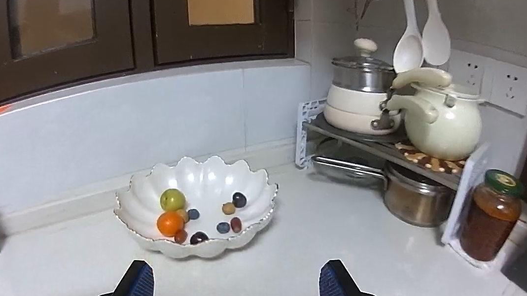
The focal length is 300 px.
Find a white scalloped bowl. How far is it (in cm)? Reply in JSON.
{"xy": [208, 182], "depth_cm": 62.2}
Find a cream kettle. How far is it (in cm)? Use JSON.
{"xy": [441, 115], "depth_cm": 42.2}
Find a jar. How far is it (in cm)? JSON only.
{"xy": [496, 207], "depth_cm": 36.1}
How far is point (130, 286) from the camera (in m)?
0.094
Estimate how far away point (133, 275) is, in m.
0.099
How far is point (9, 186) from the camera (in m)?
0.483
